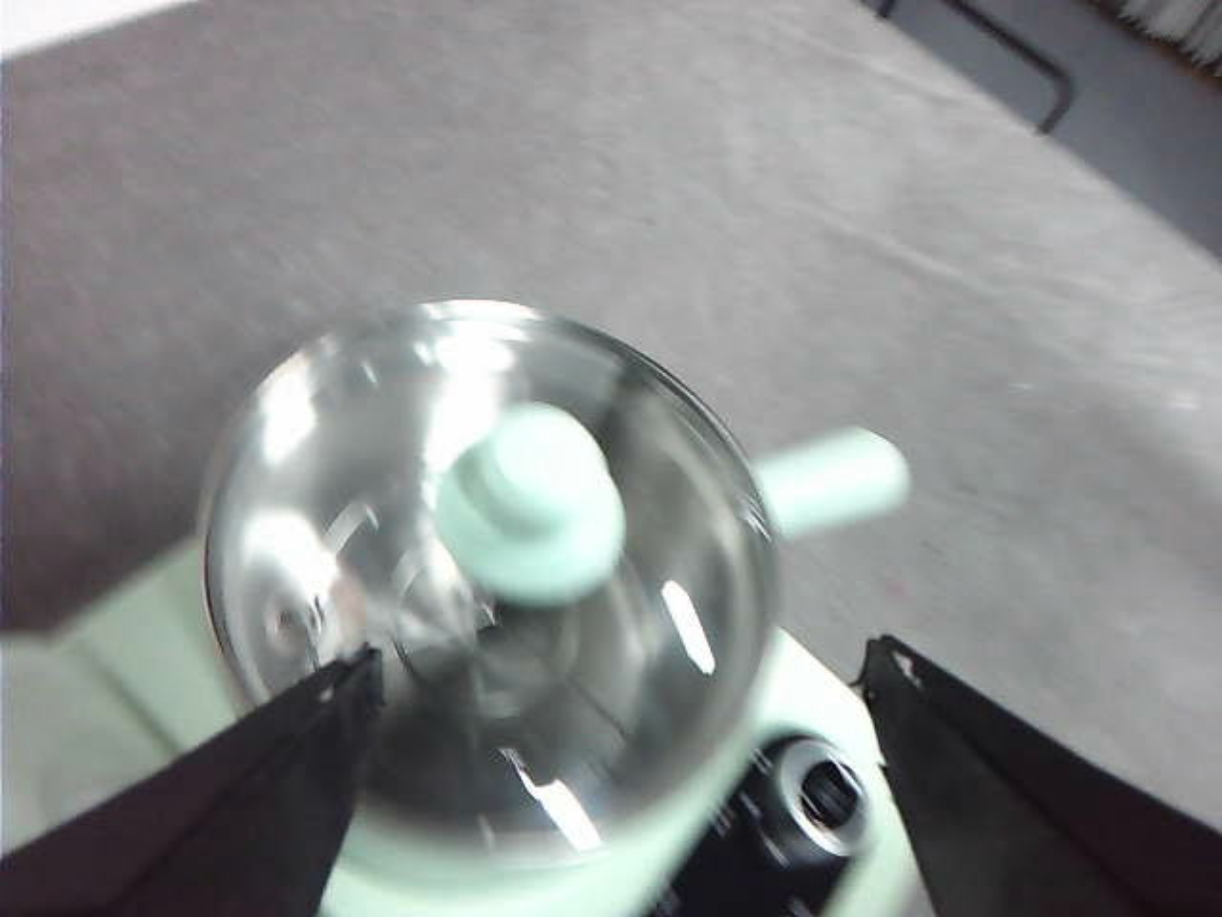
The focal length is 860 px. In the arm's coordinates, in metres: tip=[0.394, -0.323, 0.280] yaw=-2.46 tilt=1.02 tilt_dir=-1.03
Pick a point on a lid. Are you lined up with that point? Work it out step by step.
Lid: pixel (312, 543)
Where the gripper would land if it went straight down: (534, 854)
Gap right in the picture ~ -0.066 m
Gap up in the picture ~ 0.074 m
Picture right, in the arm's axes = (cos(yaw), sin(yaw)) = (cos(-2.46), sin(-2.46)) = (-0.777, -0.630)
Picture up, in the arm's axes = (-sin(yaw), cos(yaw)) = (0.630, -0.777)
Move = gap right * picture right + gap up * picture up = -0.066 * (-0.777, -0.630) + 0.074 * (0.630, -0.777) = (0.098, -0.016) m
Goal = tip + move = (0.394, -0.323) + (0.098, -0.016) = (0.492, -0.339) m
Length of the move = sqrt(0.098**2 + (-0.016)**2) = 0.099 m
Lined up (within 0.02 m)? 0.099 >= 0.02, so no
